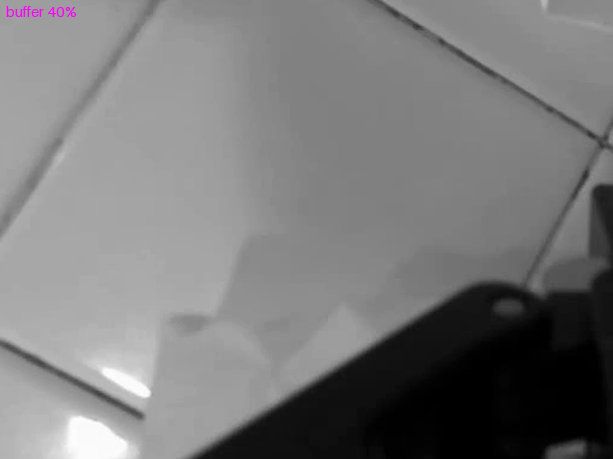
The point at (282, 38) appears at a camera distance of 21.3 centimetres.
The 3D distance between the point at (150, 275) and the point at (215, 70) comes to 4.9 centimetres.
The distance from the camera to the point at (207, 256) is 21.2 centimetres.
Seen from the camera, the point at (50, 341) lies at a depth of 21.1 centimetres.
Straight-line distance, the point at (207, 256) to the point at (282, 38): 5.4 centimetres.
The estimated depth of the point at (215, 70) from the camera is 21.2 centimetres.
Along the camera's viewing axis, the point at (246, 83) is 21.3 centimetres out.
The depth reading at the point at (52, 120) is 21.1 centimetres.
